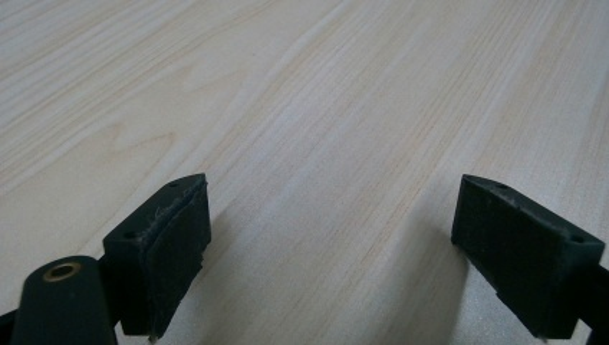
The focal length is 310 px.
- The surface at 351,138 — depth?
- approximately 12.4 centimetres
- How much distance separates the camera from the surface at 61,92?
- approximately 13.3 centimetres
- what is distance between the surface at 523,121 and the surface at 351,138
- approximately 7.3 centimetres
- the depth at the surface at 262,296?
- approximately 9.7 centimetres
